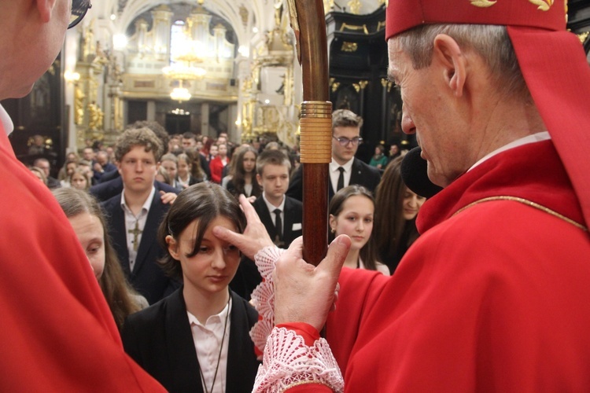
The range from the camera to the dark suit jacket @ (146, 249) is 3.10 m.
Looking at the surface at (411, 37) and the teenage boy in suit @ (139, 214), the one further back is the teenage boy in suit @ (139, 214).
A straight line from the dark suit jacket @ (146, 249) to the teenage boy in suit @ (139, 214) would be 0.24 m long.
As far as I can tell, the surface at (553, 47) is 1.70 m from the camera.
The surface at (522, 227) sits 1.63 m from the camera.
Measured in 3D, the distance from the surface at (522, 227) to the surface at (40, 326) is 0.82 m.
The surface at (411, 37) lies at a distance from the surface at (553, 47) of about 0.26 m.
